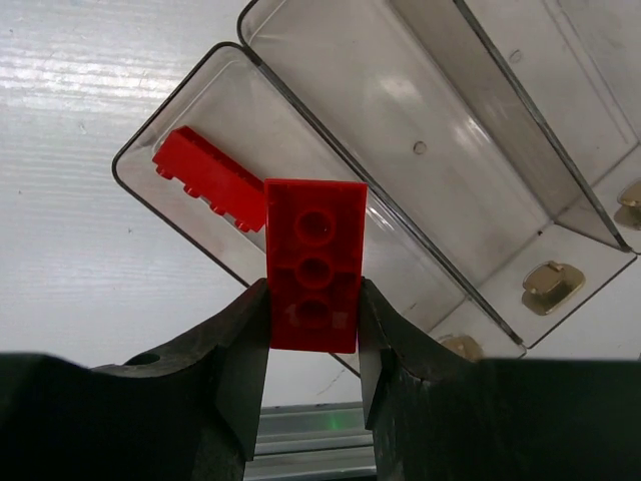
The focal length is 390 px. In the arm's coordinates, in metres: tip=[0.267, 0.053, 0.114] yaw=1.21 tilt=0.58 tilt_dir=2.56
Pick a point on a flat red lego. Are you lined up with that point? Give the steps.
Flat red lego: pixel (313, 263)
Where the gripper would land: (313, 288)
Offset right in the picture ≈ -0.001 m
Offset up in the picture ≈ 0.015 m
Picture right, in the arm's axes = (cos(yaw), sin(yaw)) = (cos(1.21), sin(1.21)) = (0.353, 0.936)
Picture up, in the arm's axes = (-sin(yaw), cos(yaw)) = (-0.936, 0.353)
Move = offset right × picture right + offset up × picture up = -0.001 × (0.353, 0.936) + 0.015 × (-0.936, 0.353) = (-0.014, 0.004) m
New position = tip + move = (0.267, 0.053) + (-0.014, 0.004) = (0.253, 0.057) m
Distance to move = √((-0.014)² + 0.004²) = 0.015 m
Lined up (within 0.02 m)? 0.015 < 0.02, so yes
